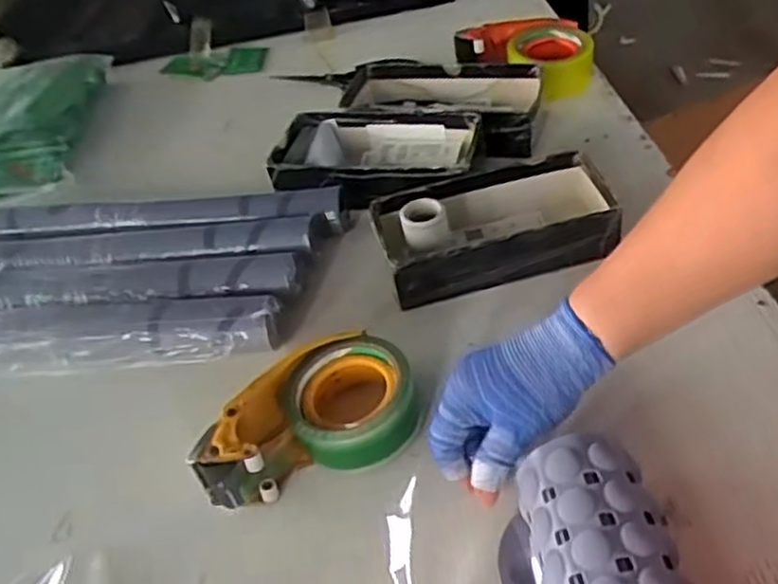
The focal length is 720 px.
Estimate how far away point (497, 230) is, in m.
0.647
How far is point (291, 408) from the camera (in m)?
0.511
